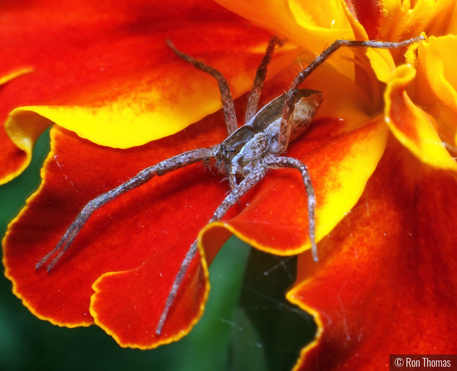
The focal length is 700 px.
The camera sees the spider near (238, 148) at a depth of 4.8 centimetres.
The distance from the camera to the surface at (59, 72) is 4.7 centimetres.
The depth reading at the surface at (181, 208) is 4.3 centimetres.
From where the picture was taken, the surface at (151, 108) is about 4.5 centimetres away.
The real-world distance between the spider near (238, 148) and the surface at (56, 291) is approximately 1.5 centimetres.
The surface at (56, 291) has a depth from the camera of 4.1 centimetres.
